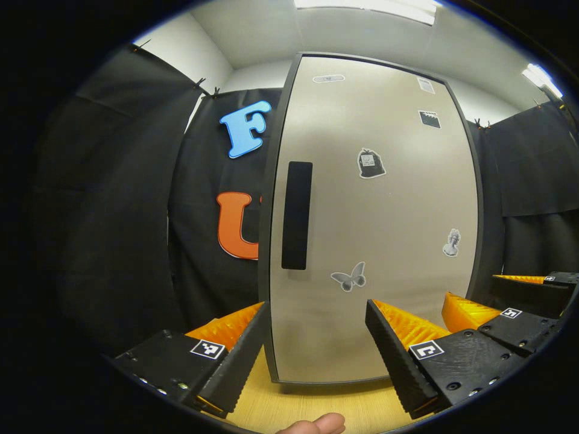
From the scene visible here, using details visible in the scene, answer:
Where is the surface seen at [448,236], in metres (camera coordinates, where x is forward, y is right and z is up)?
(0.245, 0.267, -0.038)

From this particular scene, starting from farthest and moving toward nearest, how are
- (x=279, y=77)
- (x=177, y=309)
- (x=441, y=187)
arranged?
(x=279, y=77)
(x=177, y=309)
(x=441, y=187)

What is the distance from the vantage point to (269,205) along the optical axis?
27.2 cm

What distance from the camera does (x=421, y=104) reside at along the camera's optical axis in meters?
0.27

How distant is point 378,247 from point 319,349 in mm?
224

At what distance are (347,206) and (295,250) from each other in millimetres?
101

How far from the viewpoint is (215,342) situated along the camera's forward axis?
8.1 centimetres

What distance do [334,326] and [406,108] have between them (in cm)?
47.2

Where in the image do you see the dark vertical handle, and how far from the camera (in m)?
[297,214], 0.261 m

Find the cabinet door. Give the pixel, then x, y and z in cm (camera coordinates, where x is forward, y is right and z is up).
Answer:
[375,229], at (25.9, 12.4, -2.1)

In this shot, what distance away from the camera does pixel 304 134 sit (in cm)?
28.1

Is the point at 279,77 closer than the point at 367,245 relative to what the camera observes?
No

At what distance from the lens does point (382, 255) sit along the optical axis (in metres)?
0.25

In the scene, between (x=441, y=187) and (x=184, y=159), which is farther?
(x=184, y=159)

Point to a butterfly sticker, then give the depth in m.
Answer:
(349, 278), 0.256 m

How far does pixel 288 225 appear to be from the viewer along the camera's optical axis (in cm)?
26.1

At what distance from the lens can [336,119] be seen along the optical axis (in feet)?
0.92

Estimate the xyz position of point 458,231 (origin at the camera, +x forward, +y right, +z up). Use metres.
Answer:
(0.243, 0.294, -0.028)

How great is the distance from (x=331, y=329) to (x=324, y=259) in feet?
0.45

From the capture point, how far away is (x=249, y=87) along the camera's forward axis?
36.84 inches

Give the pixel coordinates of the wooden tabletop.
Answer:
(326, 407)
